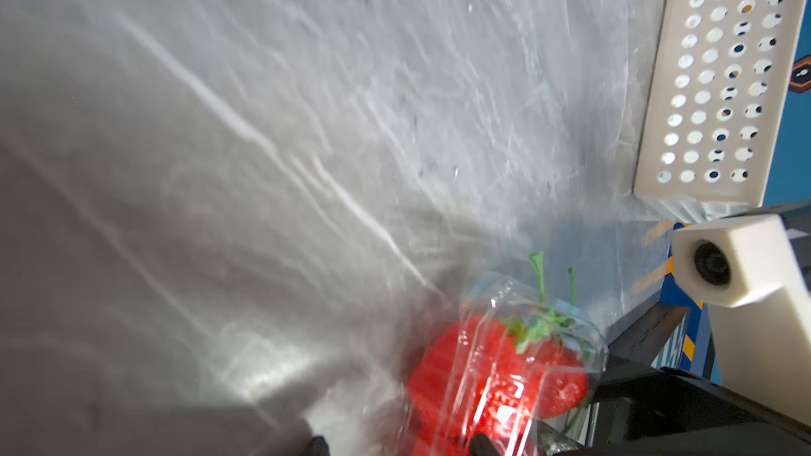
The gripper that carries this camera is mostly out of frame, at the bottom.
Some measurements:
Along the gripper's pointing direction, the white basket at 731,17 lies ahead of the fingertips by 24.1 centimetres.
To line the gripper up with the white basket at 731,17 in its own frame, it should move 25.0 centimetres to the right and 13.3 centimetres up.
